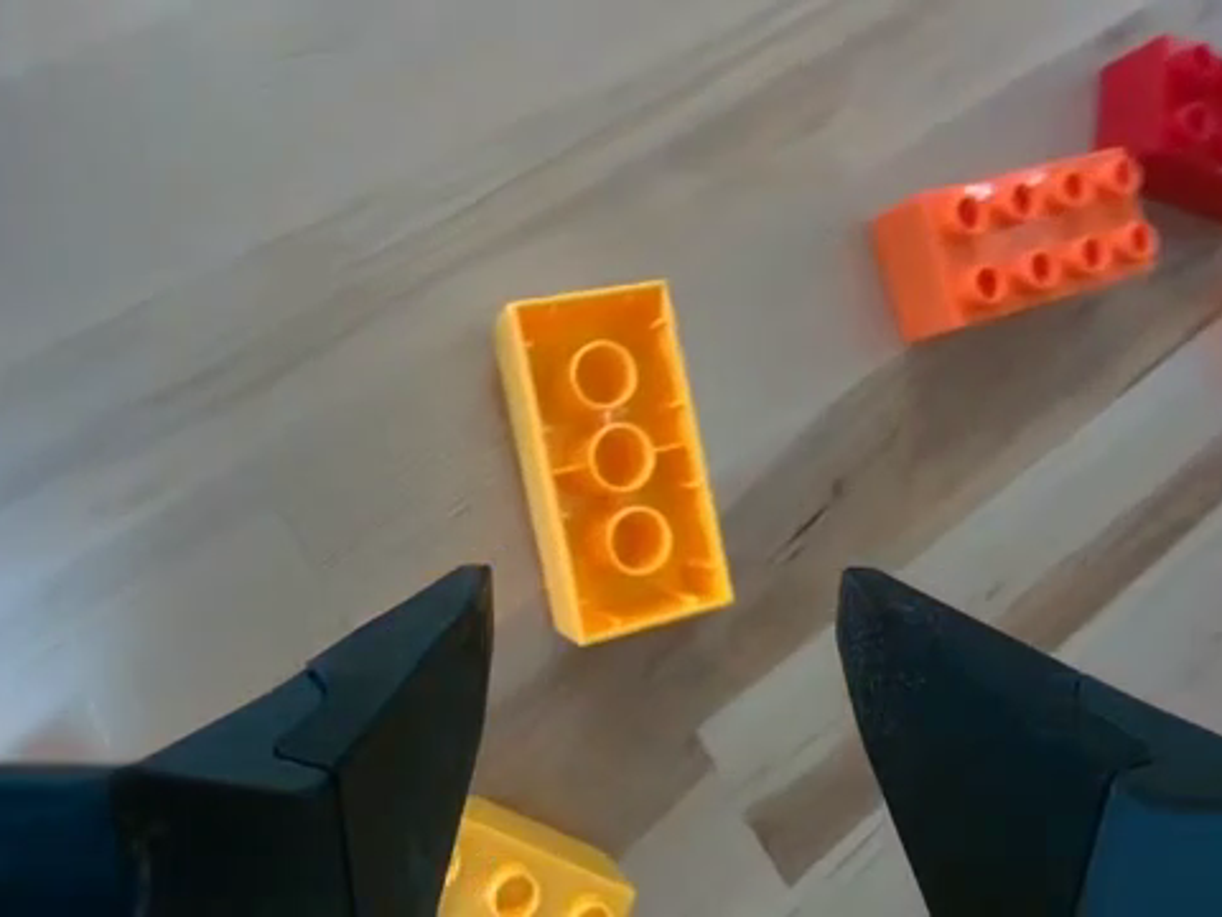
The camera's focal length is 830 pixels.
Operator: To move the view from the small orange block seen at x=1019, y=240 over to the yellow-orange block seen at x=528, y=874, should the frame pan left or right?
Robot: left
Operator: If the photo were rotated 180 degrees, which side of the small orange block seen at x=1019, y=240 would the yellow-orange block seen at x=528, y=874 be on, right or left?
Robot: right
